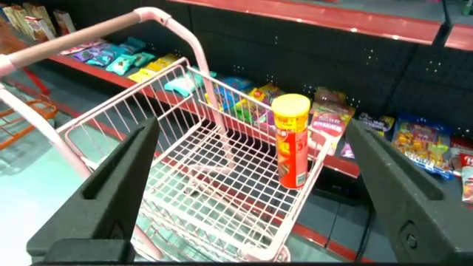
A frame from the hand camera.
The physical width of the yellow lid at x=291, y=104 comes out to 7.0cm.
